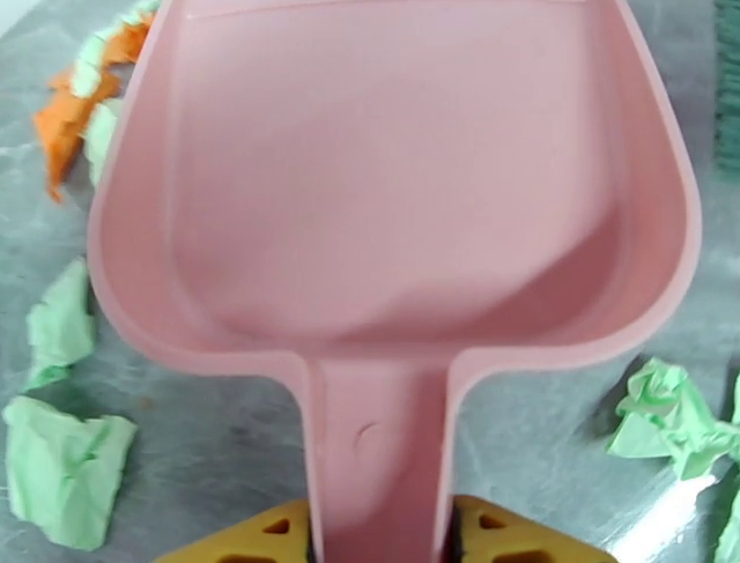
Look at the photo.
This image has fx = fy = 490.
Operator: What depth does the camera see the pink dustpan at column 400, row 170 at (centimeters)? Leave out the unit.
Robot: 11.9
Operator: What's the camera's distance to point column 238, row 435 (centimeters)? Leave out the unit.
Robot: 17.5
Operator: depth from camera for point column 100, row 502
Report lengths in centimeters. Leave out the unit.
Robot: 16.5
